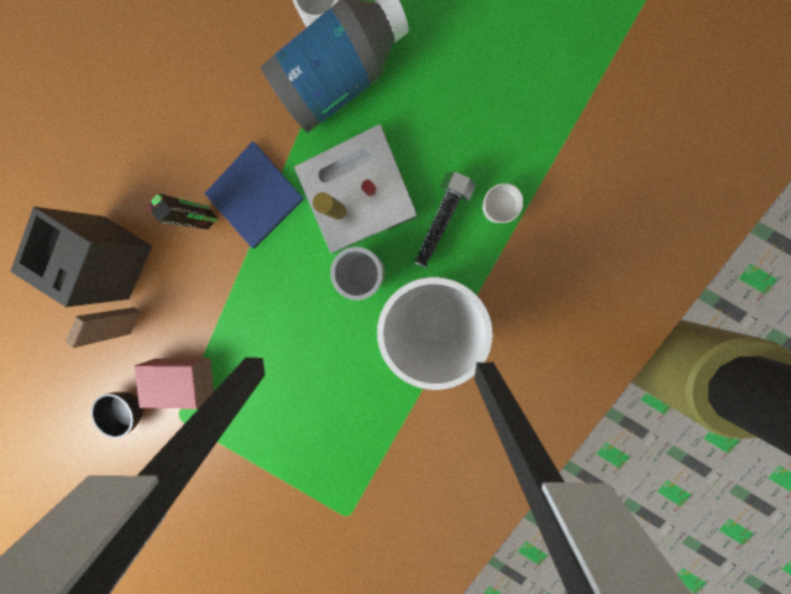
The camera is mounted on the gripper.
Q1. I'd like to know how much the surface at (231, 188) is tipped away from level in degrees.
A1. 0 deg

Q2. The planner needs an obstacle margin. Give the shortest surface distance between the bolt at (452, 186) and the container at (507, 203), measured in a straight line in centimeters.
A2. 1 cm

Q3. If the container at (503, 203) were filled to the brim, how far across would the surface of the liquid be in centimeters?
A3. 3 cm

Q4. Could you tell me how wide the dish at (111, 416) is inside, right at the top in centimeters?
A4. 5 cm

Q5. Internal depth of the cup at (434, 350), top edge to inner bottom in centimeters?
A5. 8 cm

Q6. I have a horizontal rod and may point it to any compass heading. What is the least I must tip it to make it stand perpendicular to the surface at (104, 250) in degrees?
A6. 1 deg

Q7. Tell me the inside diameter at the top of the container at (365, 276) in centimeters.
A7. 4 cm

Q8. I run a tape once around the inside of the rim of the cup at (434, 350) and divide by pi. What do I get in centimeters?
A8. 7 cm

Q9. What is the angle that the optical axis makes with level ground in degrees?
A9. 81 deg

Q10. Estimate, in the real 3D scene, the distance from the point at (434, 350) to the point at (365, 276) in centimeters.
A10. 10 cm

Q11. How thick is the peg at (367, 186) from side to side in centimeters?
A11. 1 cm

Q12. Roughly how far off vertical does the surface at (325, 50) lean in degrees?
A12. 75 deg

